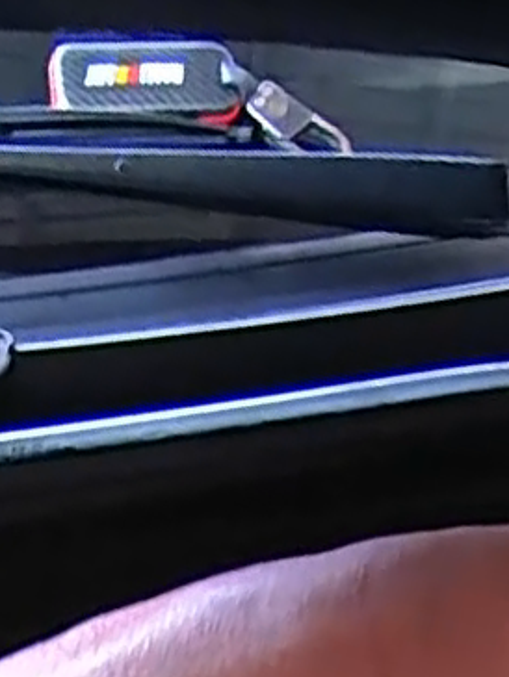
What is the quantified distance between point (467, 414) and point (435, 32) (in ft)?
0.41

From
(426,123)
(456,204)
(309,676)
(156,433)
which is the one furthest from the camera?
(426,123)

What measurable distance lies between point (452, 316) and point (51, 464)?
0.17m

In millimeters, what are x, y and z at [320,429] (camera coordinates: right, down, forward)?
(22, 30, 383)

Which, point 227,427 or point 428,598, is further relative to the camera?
point 227,427

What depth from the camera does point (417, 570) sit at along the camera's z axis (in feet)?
0.87

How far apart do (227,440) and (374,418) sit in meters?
0.05

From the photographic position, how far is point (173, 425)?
1.210ft

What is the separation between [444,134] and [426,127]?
1.3cm

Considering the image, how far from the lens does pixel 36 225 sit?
0.51m

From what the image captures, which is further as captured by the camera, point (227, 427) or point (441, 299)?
point (441, 299)

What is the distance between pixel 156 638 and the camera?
10.60 inches

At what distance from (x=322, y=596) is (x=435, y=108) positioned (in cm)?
32.9

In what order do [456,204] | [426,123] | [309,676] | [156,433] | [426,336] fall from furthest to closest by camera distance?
[426,123] → [456,204] → [426,336] → [156,433] → [309,676]

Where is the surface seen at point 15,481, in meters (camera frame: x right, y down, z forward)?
(-0.075, 0.045, 0.355)

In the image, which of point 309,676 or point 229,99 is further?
point 229,99

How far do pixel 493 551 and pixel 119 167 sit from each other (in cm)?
24.7

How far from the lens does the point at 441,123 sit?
54.4 centimetres

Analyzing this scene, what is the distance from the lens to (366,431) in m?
0.39

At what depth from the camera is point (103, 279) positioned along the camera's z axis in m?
0.47

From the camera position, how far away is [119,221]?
507 mm

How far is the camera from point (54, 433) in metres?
0.36

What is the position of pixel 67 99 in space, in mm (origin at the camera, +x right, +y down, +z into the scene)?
(-79, -101, 495)
